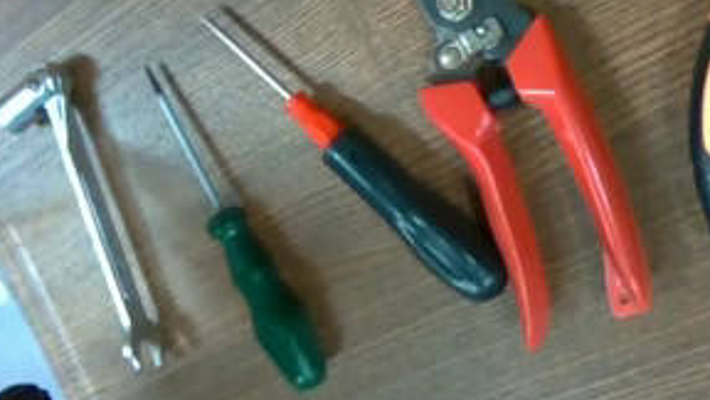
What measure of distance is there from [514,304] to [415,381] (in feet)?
0.163

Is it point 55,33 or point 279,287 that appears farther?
point 55,33

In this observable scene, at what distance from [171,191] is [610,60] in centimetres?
18.0

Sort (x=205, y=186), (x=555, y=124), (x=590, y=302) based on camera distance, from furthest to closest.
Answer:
1. (x=205, y=186)
2. (x=590, y=302)
3. (x=555, y=124)

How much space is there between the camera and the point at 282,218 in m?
0.312

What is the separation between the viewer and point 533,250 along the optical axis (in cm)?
26.1

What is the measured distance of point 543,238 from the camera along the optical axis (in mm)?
271

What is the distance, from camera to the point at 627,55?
24.8cm

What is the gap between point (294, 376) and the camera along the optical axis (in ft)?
0.994

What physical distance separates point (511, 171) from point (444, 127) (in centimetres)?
2.6

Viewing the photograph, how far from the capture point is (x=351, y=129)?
0.286 m

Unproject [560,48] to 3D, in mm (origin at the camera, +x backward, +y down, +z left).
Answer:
(-248, -49, -66)

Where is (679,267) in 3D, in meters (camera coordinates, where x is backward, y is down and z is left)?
(-0.254, 0.022, -0.106)

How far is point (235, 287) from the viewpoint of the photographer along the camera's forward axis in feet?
1.072

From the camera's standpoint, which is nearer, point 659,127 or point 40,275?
point 659,127

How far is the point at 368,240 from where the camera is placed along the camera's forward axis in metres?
0.299

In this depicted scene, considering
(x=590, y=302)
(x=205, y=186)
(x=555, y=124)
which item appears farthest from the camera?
(x=205, y=186)

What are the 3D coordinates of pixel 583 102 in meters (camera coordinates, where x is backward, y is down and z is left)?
(-0.244, -0.031, -0.072)

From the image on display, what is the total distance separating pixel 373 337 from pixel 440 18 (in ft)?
0.398

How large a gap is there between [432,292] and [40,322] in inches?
7.25

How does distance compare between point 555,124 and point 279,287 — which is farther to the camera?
point 279,287

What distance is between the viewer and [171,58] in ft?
1.049

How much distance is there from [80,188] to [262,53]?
100 millimetres
